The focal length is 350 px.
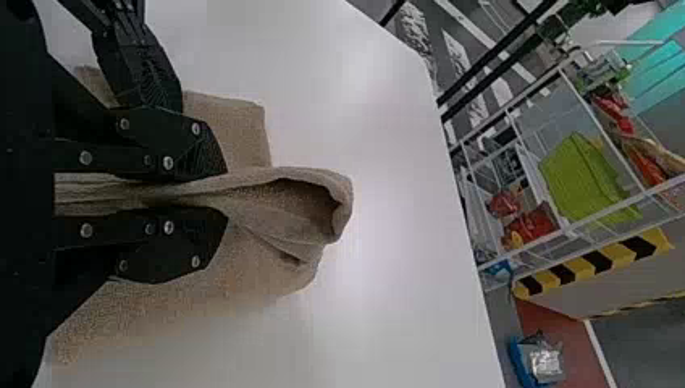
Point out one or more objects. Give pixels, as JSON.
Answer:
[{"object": "towel", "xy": [323, 183]}]

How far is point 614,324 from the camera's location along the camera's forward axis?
2.850 meters

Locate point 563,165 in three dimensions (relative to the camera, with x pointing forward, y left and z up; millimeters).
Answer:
(1411, -871, 109)

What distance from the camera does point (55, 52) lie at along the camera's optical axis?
1.002 ft

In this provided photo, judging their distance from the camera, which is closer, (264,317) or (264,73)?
(264,317)

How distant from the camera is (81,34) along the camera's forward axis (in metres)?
0.330

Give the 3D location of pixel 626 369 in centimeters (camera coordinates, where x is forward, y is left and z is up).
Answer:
(256.1, -204.6, -130.2)

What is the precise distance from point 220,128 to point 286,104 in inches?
5.16

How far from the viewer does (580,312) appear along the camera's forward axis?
235.0 centimetres

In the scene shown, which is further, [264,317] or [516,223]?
[516,223]

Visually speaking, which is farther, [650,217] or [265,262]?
[650,217]

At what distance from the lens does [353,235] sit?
16.06 inches

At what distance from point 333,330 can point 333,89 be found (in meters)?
0.361

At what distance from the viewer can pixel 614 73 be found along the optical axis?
1.457 meters

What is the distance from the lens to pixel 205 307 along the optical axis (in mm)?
268

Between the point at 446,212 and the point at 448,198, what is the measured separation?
0.120 feet

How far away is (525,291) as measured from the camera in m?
2.112

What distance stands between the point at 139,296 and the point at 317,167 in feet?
0.797
